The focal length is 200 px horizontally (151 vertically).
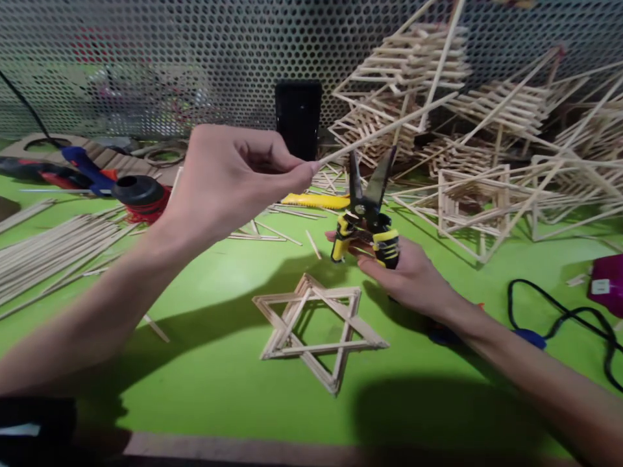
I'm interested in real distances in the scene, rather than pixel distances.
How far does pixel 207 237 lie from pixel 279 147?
0.296ft

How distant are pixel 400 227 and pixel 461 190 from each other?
0.413 feet

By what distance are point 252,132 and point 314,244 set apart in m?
0.224

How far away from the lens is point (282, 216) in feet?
1.125

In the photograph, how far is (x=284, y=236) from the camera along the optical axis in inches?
12.56

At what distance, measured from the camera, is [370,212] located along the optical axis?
0.183m

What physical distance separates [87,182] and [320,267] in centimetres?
43.3

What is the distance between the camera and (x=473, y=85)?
303 millimetres

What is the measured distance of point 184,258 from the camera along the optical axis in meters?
0.118

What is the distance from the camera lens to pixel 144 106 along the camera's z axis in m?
0.497

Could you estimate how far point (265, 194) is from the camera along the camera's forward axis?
0.407ft

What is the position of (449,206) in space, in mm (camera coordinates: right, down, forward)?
(221, -59, 352)

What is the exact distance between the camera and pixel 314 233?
12.79 inches

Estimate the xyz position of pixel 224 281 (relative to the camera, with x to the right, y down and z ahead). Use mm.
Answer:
(-121, 88, 272)

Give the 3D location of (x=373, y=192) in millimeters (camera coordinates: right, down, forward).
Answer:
(50, -45, 171)

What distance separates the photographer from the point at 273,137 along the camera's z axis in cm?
12.9
